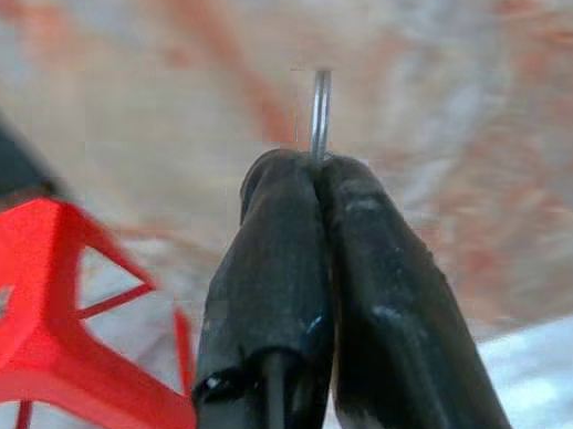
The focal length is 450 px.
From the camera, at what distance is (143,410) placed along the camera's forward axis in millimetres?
615

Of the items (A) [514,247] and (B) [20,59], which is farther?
(A) [514,247]

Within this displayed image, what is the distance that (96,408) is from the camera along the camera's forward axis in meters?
0.552

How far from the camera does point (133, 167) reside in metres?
0.282

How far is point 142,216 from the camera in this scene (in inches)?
12.18

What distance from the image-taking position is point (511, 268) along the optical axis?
40.8 cm

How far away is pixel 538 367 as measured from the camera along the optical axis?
0.804 metres

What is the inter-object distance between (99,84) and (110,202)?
8.6 cm

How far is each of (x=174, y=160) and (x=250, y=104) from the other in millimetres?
62

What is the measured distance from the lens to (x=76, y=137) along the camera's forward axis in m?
0.262

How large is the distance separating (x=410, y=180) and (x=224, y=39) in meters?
0.164

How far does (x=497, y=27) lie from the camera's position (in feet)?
0.815

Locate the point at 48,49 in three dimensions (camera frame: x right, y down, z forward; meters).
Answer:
(-0.123, -0.085, 0.226)

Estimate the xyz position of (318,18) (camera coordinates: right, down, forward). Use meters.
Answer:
(0.017, -0.106, 0.233)

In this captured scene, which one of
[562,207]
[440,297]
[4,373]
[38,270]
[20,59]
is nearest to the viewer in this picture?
[440,297]

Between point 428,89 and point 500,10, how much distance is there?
58 mm

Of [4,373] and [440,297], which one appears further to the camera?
[4,373]

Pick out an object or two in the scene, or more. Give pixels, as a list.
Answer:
- thin key ring [320,111]
